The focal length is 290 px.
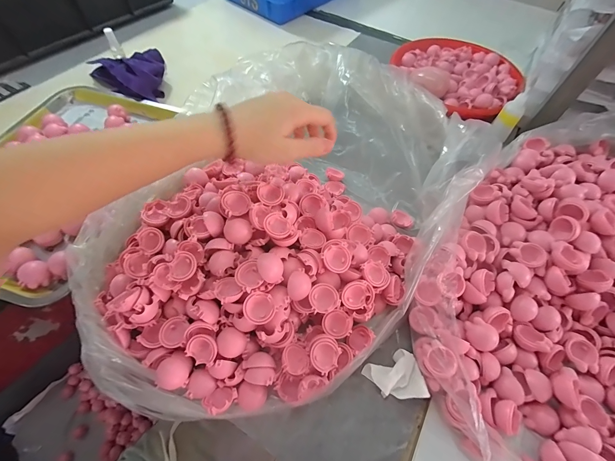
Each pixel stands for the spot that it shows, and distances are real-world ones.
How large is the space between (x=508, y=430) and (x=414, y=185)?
29.1 cm

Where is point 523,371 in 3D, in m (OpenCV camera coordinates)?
(0.220, 0.144, 0.300)

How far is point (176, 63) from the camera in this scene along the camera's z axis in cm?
61.7

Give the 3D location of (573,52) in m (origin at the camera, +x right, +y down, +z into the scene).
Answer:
(0.386, -0.259, 0.428)

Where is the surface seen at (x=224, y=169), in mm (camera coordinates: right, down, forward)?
(-113, -83, 403)

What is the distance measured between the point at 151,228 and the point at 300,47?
1.278 ft

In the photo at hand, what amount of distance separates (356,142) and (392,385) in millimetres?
338

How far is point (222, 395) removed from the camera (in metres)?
0.290

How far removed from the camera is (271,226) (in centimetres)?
30.7

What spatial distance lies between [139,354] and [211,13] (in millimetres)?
809

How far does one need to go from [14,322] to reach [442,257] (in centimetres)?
134.5

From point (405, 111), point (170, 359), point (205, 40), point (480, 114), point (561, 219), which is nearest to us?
point (170, 359)

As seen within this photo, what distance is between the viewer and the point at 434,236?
0.341 metres

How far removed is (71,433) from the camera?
76.2cm

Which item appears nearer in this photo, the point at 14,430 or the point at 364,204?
the point at 364,204

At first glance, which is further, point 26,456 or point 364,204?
point 26,456

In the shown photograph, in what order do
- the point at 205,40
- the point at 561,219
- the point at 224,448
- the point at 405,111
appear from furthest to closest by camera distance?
the point at 205,40, the point at 405,111, the point at 224,448, the point at 561,219

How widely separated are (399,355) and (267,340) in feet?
0.468

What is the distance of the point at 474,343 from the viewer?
303 mm

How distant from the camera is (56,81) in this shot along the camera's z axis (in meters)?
0.543

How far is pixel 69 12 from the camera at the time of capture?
0.582 meters

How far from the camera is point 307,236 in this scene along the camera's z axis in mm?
334
